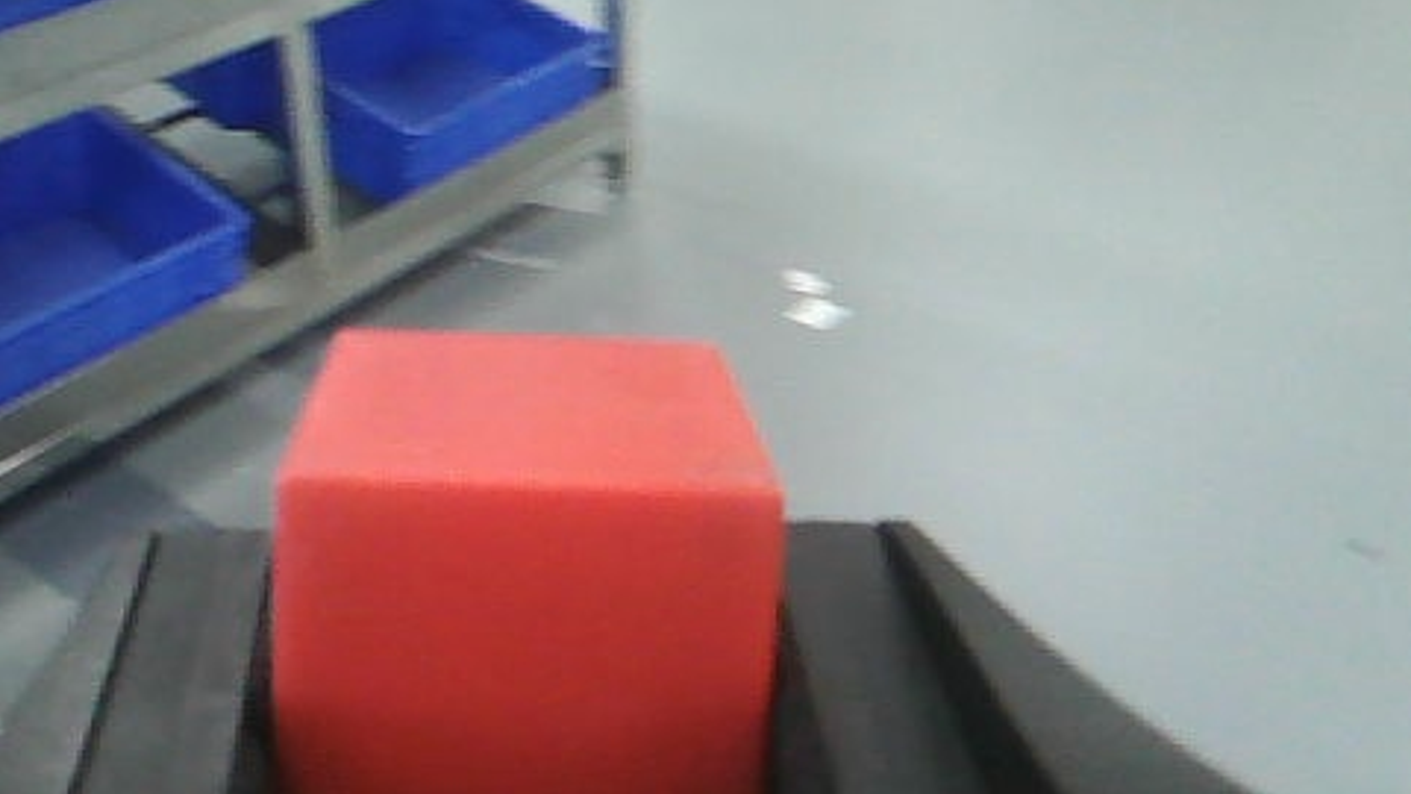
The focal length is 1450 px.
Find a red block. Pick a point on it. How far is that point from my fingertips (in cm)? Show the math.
Where the fingertips would meet: at (518, 590), depth ≈ 12.0 cm
Red block: at (530, 542), depth ≈ 9.4 cm
Ahead = object depth - fingertip depth = 9.4 - 12.0 = -2.6 cm
Right of the fingertips ≈ 0.1 cm
Down from the fingertips ≈ -1.0 cm
Distance = sqrt(ahead^2 + right^2 + down^2) = sqrt((-2.6)^2 + 0.1^2 + (-1.0)^2) = 2.8 cm
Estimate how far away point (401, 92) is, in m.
2.171
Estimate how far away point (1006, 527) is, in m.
1.640
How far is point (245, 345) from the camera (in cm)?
180.1
